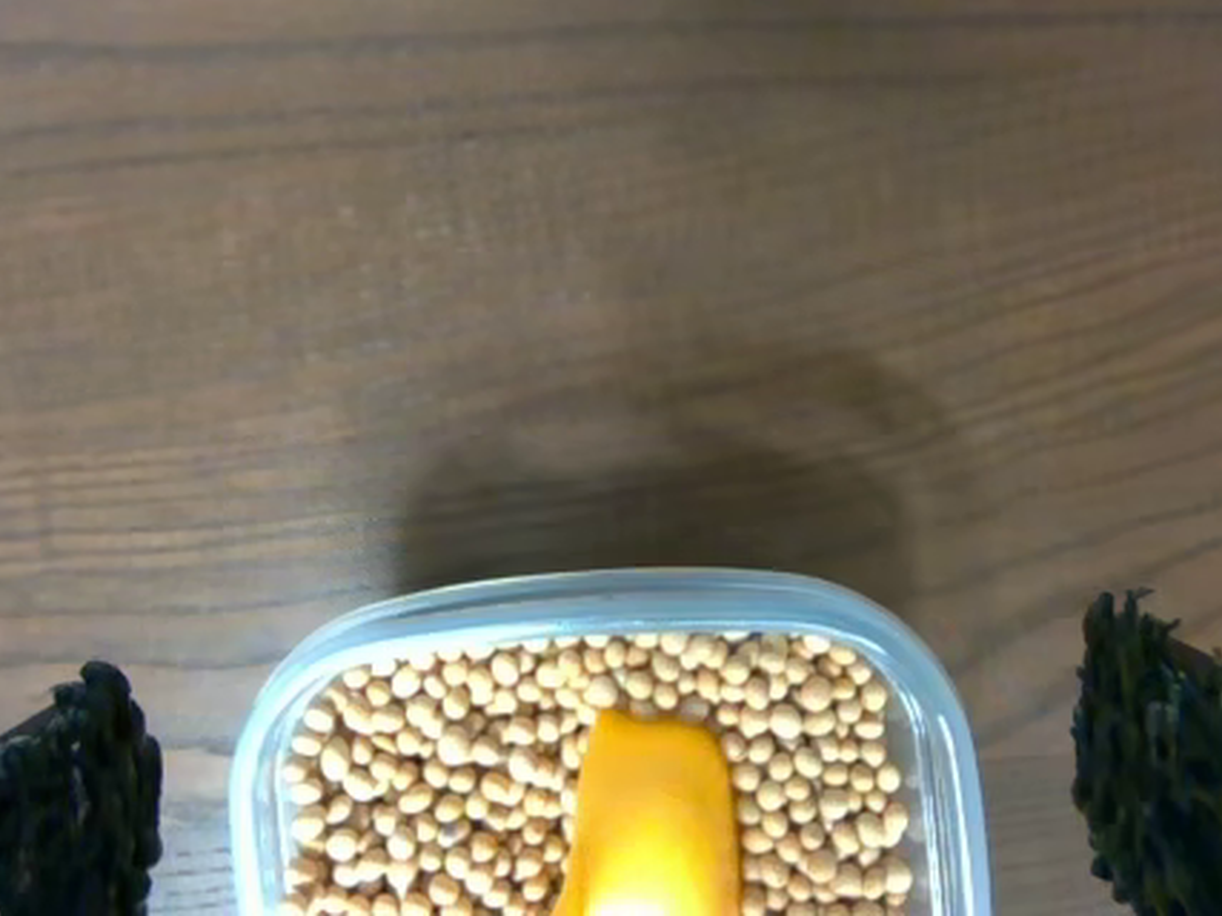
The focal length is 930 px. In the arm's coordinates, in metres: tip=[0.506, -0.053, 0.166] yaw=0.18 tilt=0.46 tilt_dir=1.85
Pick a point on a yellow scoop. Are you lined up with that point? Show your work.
Yellow scoop: at (656, 868)
Spot straight below the gripper: (606, 570)
Offset right in the image ≈ 0.011 m
Offset up in the image ≈ -0.057 m
Image right, in the arm's axes = (cos(yaw), sin(yaw)) = (cos(0.18), sin(0.18)) = (0.984, 0.179)
Image up, in the arm's axes = (-sin(yaw), cos(yaw)) = (-0.179, 0.984)
Move = offset right · image right + offset up · image up = 0.011 · (0.984, 0.179) + (-0.057) · (-0.179, 0.984) = (0.021, -0.054) m
Target = tip + move = (0.506, -0.053) + (0.021, -0.054) = (0.527, -0.107) m
Length of the move = √(0.021² + (-0.054)²) = 0.058 m
Lined up (within 0.02 m)? 0.058 ≥ 0.02, so no
